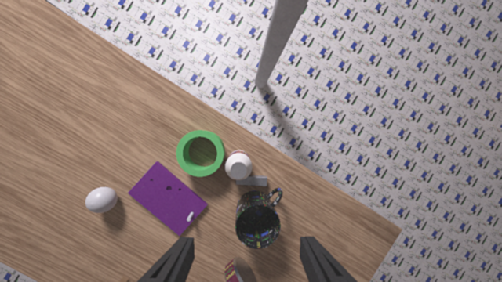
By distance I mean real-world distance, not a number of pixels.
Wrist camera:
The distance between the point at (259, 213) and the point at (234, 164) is 199 millimetres.
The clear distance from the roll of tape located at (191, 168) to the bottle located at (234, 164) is 10 millimetres.
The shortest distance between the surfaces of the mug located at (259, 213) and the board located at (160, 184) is 72 millimetres.
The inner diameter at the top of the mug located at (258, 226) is 89 millimetres.
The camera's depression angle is 86°.
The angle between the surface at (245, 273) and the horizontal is 90°.
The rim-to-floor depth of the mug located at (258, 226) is 88 millimetres.
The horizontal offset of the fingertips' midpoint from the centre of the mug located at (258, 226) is 137 millimetres.
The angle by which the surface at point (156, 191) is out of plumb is 90°.
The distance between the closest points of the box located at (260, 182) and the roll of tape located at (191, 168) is 46 millimetres.
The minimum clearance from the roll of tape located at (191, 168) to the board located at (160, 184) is 40 millimetres.
